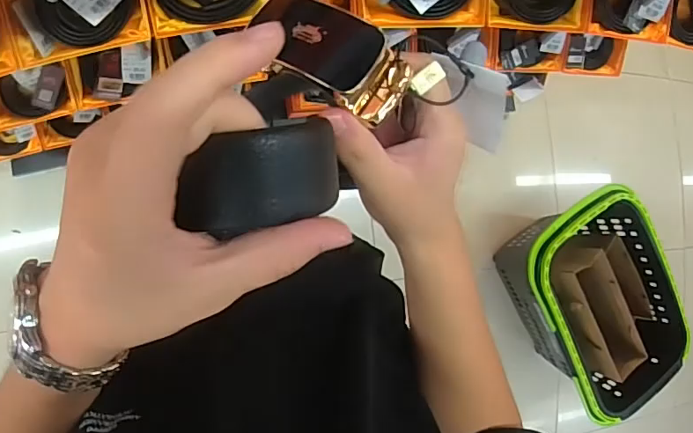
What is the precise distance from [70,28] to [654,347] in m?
1.441

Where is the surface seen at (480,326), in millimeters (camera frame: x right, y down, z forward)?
(94, 72, 365)

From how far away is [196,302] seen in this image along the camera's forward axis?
7.24 inches

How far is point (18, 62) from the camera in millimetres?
504

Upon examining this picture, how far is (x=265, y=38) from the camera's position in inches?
5.65

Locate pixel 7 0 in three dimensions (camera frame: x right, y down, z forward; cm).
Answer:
(-33.7, -25.1, 46.5)

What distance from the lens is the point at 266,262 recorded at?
0.614ft

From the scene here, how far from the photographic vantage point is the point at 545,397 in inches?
63.44

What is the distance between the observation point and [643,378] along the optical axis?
1.227 m

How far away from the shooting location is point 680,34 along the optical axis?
0.662 metres

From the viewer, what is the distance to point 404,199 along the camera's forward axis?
0.961ft

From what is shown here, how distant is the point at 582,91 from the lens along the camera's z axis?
1.591 meters

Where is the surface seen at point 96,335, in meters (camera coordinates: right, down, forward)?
(-0.095, 0.044, 0.188)
